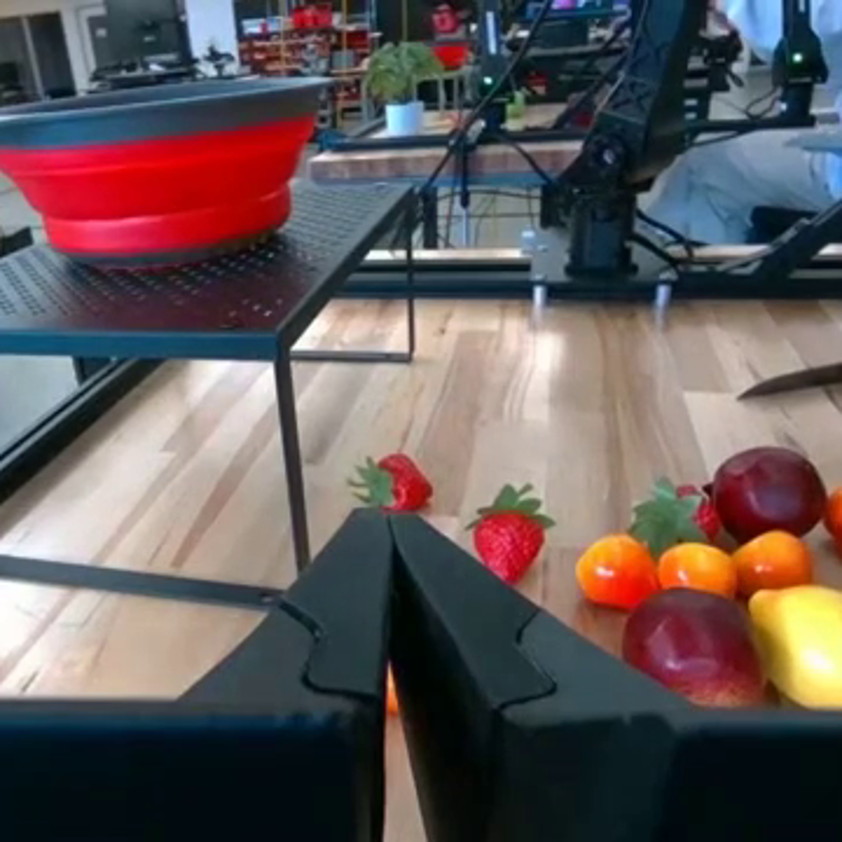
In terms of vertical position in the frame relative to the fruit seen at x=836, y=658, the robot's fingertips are further up.
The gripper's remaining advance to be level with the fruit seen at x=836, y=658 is 5.0 inches.
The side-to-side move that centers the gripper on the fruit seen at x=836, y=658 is 6.8 inches to the right.
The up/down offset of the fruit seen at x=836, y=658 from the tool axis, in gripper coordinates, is 4.4 inches down.
